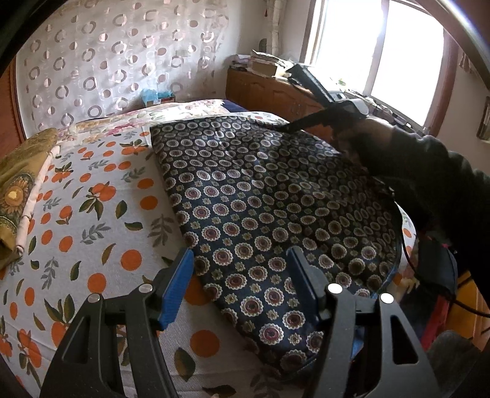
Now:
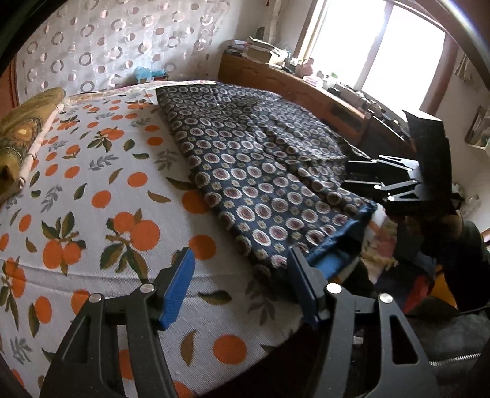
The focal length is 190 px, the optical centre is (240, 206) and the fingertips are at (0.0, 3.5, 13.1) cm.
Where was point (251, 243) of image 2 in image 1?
[258, 344]
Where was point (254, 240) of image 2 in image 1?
[260, 341]
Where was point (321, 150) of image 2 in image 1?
[340, 190]
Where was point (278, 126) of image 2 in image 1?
[290, 164]
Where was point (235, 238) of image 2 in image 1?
[240, 335]
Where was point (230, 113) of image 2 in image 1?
[234, 153]
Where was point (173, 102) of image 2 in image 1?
[167, 148]
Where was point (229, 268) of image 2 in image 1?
[233, 364]
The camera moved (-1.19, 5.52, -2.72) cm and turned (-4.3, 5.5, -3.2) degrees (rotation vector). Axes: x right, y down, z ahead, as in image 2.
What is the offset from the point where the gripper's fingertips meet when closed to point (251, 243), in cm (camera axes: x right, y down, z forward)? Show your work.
Same point in image 1: (258, 344)
Lens distortion: too large to triangulate
Depth by eye ≈ 13.2 cm
Right of the camera = (x - centre x) · depth / focal length = (251 - 240) · 13.2 / 190 = 0.8 cm
Down from the camera = (y - centre y) · depth / focal length = (243 - 206) · 13.2 / 190 = 2.6 cm
From the fingertips = (right, down, depth) - fingertips = (0.8, 2.6, 13.2) - (0.0, 3.5, 13.1) = (0.8, -0.9, 0.1) cm
If I closed now, would that point be between the fingertips? yes
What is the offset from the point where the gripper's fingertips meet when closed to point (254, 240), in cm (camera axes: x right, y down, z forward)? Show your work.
Same point in image 1: (260, 341)
Lens distortion: too large to triangulate
Depth by eye ≈ 13.4 cm
Right of the camera = (x - centre x) · depth / focal length = (254 - 240) · 13.4 / 190 = 1.0 cm
Down from the camera = (y - centre y) · depth / focal length = (240 - 206) · 13.4 / 190 = 2.4 cm
From the fingertips = (right, down, depth) - fingertips = (1.0, 2.4, 13.4) - (0.0, 3.5, 13.1) = (1.0, -1.1, 0.3) cm
If I closed now, would that point be between the fingertips? maybe
